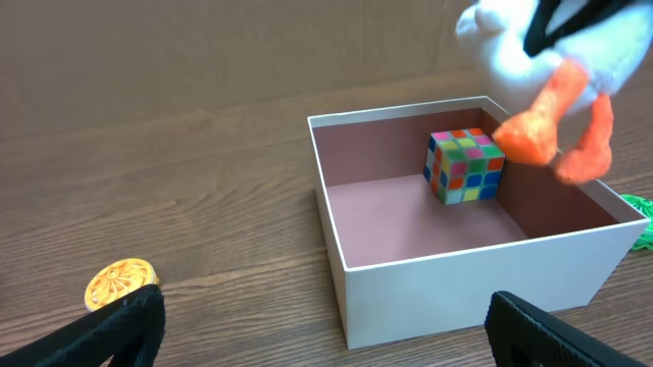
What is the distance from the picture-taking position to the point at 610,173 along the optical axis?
37.3 centimetres

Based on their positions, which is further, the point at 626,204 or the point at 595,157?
the point at 626,204

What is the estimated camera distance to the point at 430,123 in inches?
13.71

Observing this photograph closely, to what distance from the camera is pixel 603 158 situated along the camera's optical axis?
188 millimetres

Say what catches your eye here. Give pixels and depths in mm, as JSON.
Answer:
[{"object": "container", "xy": [460, 275], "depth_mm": 194}, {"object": "duck", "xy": [531, 61], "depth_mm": 192}]

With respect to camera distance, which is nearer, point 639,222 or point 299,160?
point 639,222

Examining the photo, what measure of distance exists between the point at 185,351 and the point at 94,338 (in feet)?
0.664

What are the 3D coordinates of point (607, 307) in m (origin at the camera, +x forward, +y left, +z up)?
(0.248, -0.213, -0.093)

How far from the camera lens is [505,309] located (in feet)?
0.282

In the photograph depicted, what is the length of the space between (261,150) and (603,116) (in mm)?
365

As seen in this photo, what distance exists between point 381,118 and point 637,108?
17.30 inches

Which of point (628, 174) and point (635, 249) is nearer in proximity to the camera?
point (635, 249)

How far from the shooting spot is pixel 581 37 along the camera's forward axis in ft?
0.569

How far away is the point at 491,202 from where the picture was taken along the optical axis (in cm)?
34.6

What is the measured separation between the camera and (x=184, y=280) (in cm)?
28.9

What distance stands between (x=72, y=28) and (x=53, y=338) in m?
0.547

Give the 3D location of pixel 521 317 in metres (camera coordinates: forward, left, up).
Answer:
(0.079, -0.047, -0.032)

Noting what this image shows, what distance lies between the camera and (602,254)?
0.217 m
